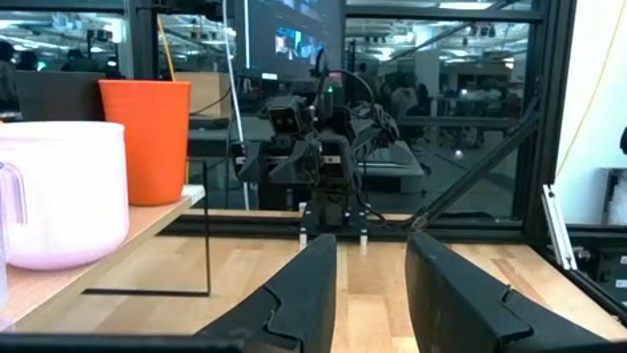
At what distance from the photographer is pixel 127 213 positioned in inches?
12.83

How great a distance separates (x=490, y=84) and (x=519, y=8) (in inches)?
27.11

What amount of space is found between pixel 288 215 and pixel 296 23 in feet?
1.94

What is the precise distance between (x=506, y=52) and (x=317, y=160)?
11.738 ft

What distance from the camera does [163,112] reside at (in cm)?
43.1

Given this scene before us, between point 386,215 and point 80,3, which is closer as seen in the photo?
point 386,215

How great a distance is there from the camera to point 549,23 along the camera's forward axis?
694 mm

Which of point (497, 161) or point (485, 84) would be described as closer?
point (497, 161)

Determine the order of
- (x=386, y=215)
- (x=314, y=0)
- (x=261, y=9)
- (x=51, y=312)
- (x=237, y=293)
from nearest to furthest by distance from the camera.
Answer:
(x=51, y=312)
(x=237, y=293)
(x=386, y=215)
(x=261, y=9)
(x=314, y=0)

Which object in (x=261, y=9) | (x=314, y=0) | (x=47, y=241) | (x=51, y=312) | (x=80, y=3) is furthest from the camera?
(x=80, y=3)

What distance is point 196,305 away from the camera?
545 millimetres

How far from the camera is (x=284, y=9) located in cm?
112.8

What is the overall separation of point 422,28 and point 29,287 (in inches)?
150.69

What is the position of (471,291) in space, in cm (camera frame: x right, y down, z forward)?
(2.7, 1.9, 7.1)

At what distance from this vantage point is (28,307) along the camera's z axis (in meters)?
0.24

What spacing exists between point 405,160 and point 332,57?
49.5cm

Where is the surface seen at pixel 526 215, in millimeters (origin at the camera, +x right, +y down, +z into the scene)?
(391, 71, 770)

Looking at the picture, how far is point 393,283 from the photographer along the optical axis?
61.2 cm

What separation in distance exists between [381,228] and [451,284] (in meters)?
0.73

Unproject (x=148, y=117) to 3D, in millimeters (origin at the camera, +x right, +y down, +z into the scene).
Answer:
(-159, -57, 425)

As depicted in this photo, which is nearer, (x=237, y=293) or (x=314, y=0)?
(x=237, y=293)

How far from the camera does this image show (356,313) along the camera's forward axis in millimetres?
527

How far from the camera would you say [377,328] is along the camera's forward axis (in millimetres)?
492
